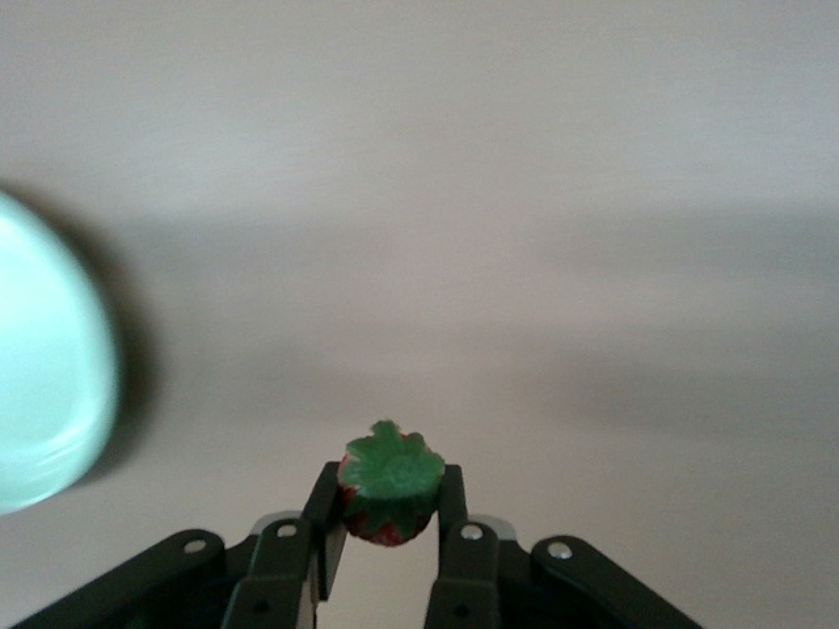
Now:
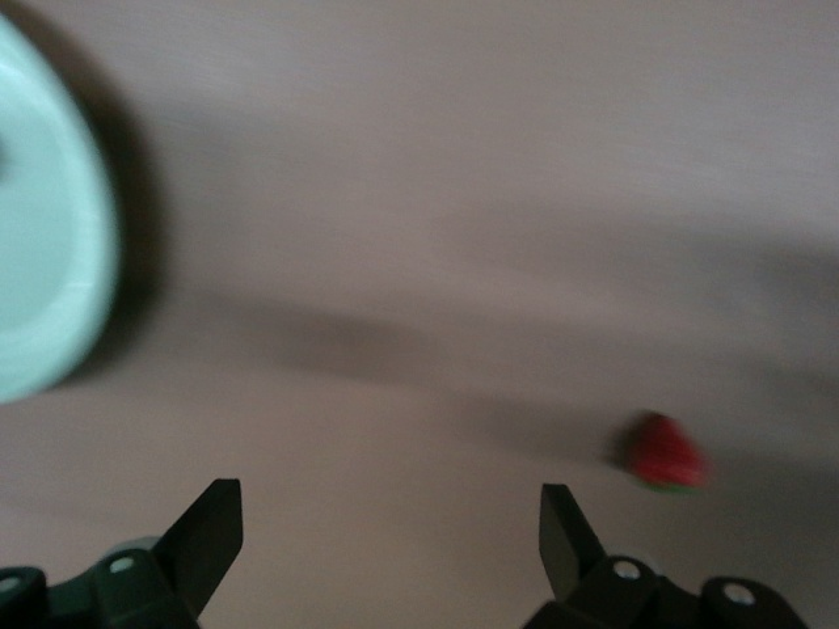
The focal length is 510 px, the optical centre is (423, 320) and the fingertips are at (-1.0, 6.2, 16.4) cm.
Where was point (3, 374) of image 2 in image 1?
[31, 481]
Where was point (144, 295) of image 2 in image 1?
[143, 391]
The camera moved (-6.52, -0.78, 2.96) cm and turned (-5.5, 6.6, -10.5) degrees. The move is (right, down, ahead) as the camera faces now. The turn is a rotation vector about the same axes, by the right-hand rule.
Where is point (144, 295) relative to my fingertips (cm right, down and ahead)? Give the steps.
Same point in image 1: (143, 391)
Lens distortion: small
With the camera's turn undone = (143, 391) rotated by (5.5, -6.6, 10.5) degrees = (58, 284)
Shift in x = 58 - 144 = -86 px
Pixels from centre = 58 - 423 = -365 px
Depth = (focal length * move right - pixels from centre * move ahead) / shift = (510 * (-6.52) - (-365) * 2.96) / (-86) = (-3325.2 - (-1080.4)) / (-86) = -2244.8 / (-86) = 26.1 cm
Right of the camera: about -14.4 cm
Down from the camera: about -1.3 cm
Offset = (right, down, depth) - fingertips = (-14.4, -1.3, 26.1) - (-1.0, 6.2, 16.4) = (-13.4, -7.5, 9.7) cm
Between the fingers? no
